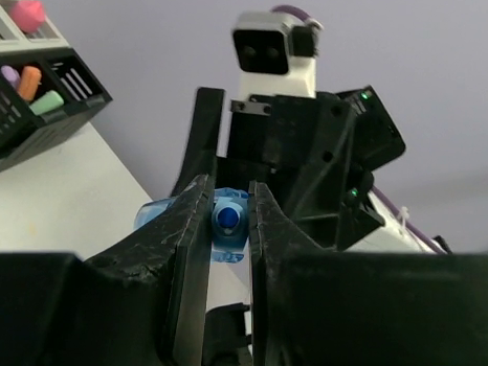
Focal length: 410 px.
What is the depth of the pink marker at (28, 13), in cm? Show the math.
True size ≈ 4.7 cm
Edges: (17, 25), (40, 2)
Size in pixels = √((40 − 17)² + (25 − 2)²) = 33 px
Depth = focal length × true size ÷ size in pixels = 410 × 4.7 ÷ 33 = 58.4 cm
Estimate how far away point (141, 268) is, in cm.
6.9
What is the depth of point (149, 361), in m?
0.06
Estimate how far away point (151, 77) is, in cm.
81.1
